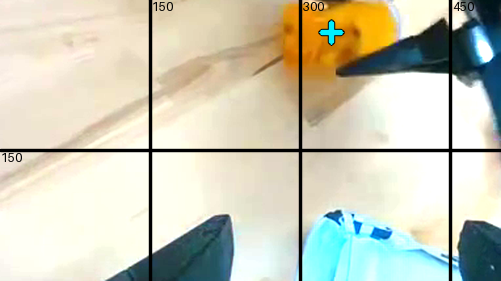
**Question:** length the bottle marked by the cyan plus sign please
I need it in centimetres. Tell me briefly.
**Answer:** Lengthwise, the bottle marked by the cyan plus sign comes in at around 7.0 cm.

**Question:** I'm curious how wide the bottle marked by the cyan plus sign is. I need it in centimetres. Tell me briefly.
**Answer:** The bottle marked by the cyan plus sign is roughly 3.6 cm across.

